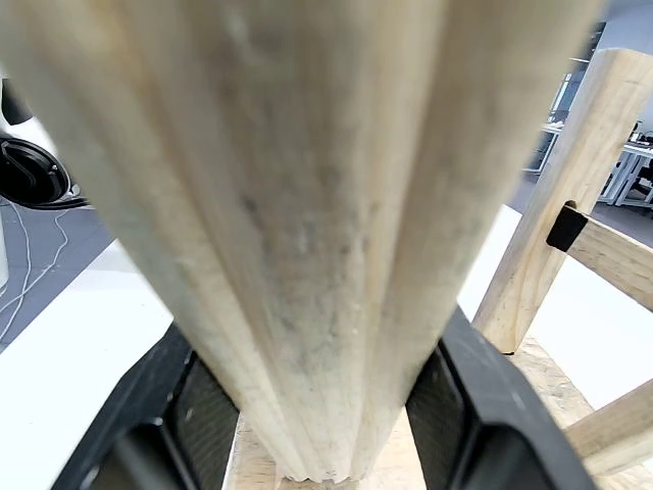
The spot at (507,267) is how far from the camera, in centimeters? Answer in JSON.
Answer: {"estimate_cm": 23.0}
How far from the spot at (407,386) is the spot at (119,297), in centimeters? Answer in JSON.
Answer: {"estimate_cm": 30.5}
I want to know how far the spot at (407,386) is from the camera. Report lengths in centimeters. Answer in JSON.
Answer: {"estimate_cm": 7.1}
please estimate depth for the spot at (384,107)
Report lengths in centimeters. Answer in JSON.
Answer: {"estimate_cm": 3.5}
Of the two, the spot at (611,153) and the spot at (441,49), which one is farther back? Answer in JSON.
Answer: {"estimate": "spot at (611,153)"}
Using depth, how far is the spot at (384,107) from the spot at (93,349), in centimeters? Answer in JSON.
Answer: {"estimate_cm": 28.5}
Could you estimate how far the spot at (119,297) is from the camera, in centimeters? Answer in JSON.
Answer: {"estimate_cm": 29.2}
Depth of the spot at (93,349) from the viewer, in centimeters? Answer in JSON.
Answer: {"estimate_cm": 23.8}
